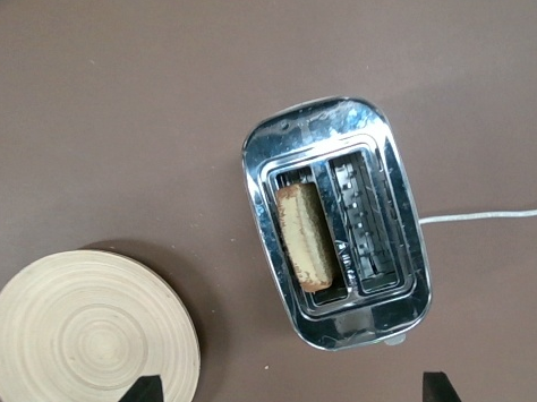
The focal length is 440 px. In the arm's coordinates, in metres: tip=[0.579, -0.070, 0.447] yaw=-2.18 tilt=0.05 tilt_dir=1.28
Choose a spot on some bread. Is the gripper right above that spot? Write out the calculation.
Bread: at (304, 237)
Going straight down, the gripper lands at: (322, 245)
Gap right in the image ≈ -0.014 m
Gap up in the image ≈ 0.016 m
Image right, in the arm's axes = (cos(yaw), sin(yaw)) = (cos(-2.18), sin(-2.18)) = (-0.572, -0.820)
Image up, in the arm's axes = (-sin(yaw), cos(yaw)) = (0.820, -0.572)
Move = gap right * image right + gap up * image up = -0.014 * (-0.572, -0.820) + 0.016 * (0.820, -0.572) = (0.021, 0.002) m
Target = tip + move = (0.579, -0.070) + (0.021, 0.002) = (0.600, -0.068) m
Distance to move = sqrt(0.021^2 + 0.002^2) = 0.021 m
Lined up (within 0.02 m)? 0.021 >= 0.02, so no
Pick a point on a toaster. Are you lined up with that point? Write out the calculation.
Toaster: at (402, 248)
Going straight down, the gripper lands at: (322, 245)
Gap right in the image ≈ 0.080 m
Gap up in the image ≈ -0.004 m
Image right, in the arm's axes = (cos(yaw), sin(yaw)) = (cos(-2.18), sin(-2.18)) = (-0.572, -0.820)
Image up, in the arm's axes = (-sin(yaw), cos(yaw)) = (0.820, -0.572)
Move = gap right * image right + gap up * image up = 0.080 * (-0.572, -0.820) + (-0.004) * (0.820, -0.572) = (-0.049, -0.063) m
Target = tip + move = (0.579, -0.070) + (-0.049, -0.063) = (0.530, -0.133) m
Distance to move = sqrt((-0.049)^2 + (-0.063)^2) = 0.080 m
Lined up (within 0.02 m)? 0.080 >= 0.02, so no
